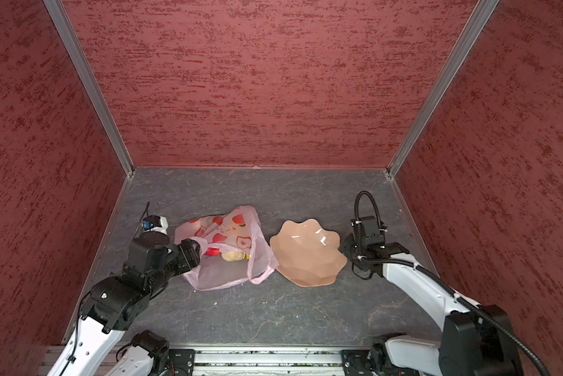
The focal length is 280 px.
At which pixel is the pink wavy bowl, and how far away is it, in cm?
(307, 253), 97.3 cm
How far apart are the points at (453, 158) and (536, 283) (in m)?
0.425
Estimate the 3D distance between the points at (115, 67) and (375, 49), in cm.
84.6
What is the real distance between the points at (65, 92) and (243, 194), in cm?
69.5
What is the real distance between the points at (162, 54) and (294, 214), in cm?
72.7
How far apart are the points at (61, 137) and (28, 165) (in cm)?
16.3
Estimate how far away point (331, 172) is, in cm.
123.1
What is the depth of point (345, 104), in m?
1.022
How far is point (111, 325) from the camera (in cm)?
43.8
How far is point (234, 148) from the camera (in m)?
1.187
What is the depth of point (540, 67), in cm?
64.3
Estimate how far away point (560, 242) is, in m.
0.602
